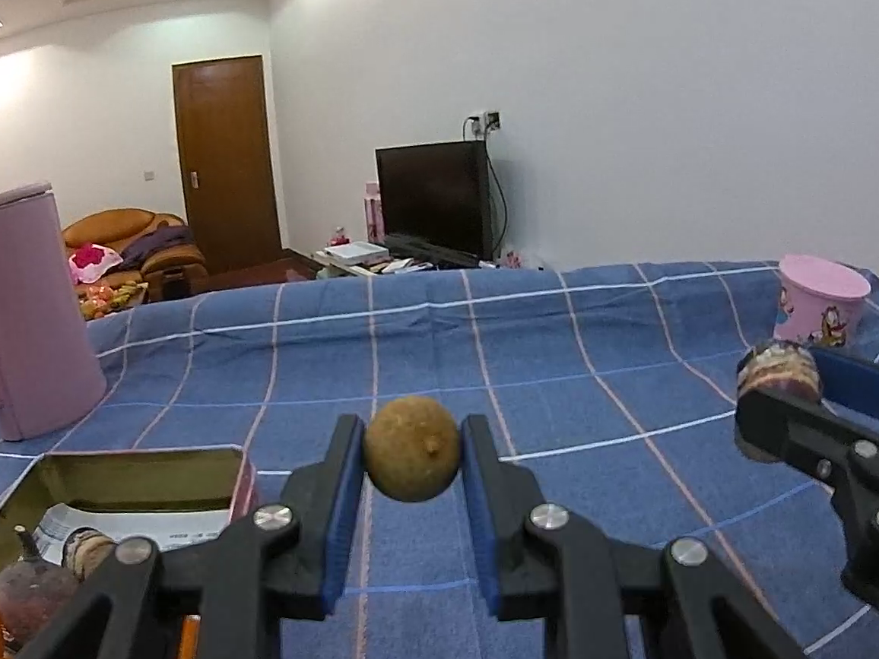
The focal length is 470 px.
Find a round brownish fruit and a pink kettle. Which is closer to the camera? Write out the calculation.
Round brownish fruit: at (410, 452), depth ≈ 10.4 cm
Pink kettle: at (26, 332), depth ≈ 29.6 cm
Comparison: 10.4 < 29.6
Closer: round brownish fruit
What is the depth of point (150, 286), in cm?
280.3
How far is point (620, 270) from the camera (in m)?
0.425
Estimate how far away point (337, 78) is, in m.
2.729
